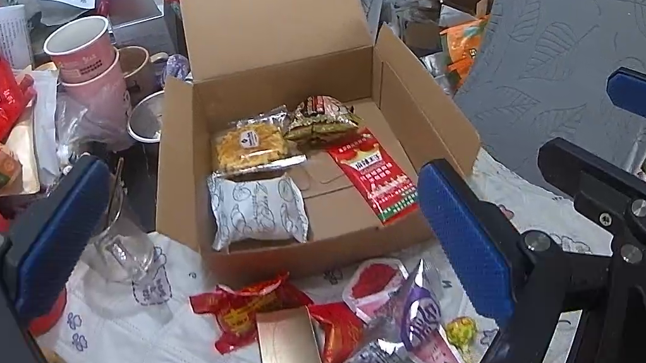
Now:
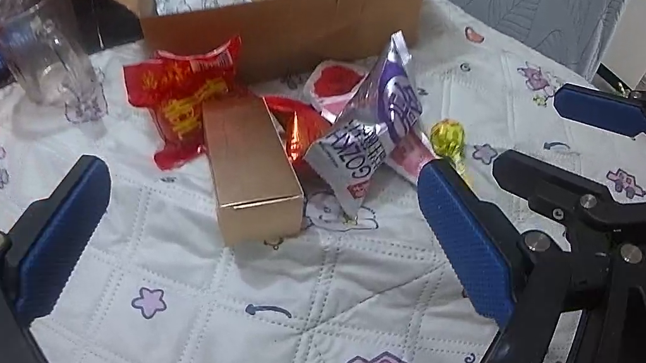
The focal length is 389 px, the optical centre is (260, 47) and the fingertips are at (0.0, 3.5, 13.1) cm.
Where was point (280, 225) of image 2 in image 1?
out of view
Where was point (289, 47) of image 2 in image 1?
[334, 257]
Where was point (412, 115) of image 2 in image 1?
[429, 329]
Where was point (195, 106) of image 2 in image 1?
[250, 313]
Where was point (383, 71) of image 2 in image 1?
[410, 293]
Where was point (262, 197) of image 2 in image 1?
out of view
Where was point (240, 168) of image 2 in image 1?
out of view
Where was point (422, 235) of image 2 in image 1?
out of view
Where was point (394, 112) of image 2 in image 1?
[412, 333]
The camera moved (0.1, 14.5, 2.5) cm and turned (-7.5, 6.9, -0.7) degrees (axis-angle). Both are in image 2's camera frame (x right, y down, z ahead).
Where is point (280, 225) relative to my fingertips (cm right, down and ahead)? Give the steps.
Match in image 1: out of view, so can't triangulate
Depth ≈ 19.5 cm
Right of the camera ≈ 1.1 cm
Down from the camera ≈ 9.7 cm
Offset = (right, down, depth) - fingertips = (1.1, 9.7, 19.5) - (0.0, 3.5, 13.1) = (1.1, 6.2, 6.4) cm
Is that point where the fingertips would close? no
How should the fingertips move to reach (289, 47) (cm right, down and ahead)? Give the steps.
Match in image 1: (334, 257)
Lens distortion: too large to triangulate
Depth ≈ 30.1 cm
Right of the camera = (x - centre x) · depth / focal length = (289 - 260) · 30.1 / 389 = 2.2 cm
Down from the camera = (y - centre y) · depth / focal length = (47 - 47) · 30.1 / 389 = 0.0 cm
Offset = (right, down, depth) - fingertips = (2.2, 0.0, 30.1) - (0.0, 3.5, 13.1) = (2.2, -3.5, 17.0) cm
Is that point where the fingertips would close? no
